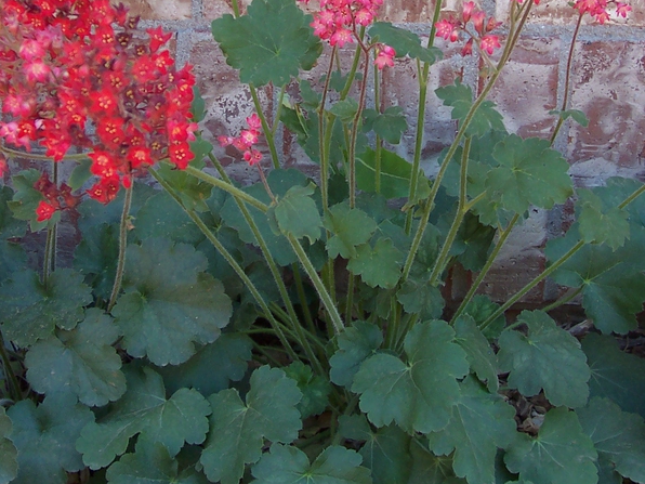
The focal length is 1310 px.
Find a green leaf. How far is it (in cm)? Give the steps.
Position in the image: (249, 424)
Opposite edges: (207, 476), (288, 377)
Size in pixels = sqrt((288 - 207)**2 + (476 - 377)**2) = 128 px
Physical size ~ 7.4 cm
Depth = focal length * physical size / size in pixels = 1310 * 7.4 / 128 = 75.7 cm
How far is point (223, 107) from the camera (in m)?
0.97
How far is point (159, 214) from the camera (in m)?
0.87
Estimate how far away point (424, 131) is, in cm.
96.4
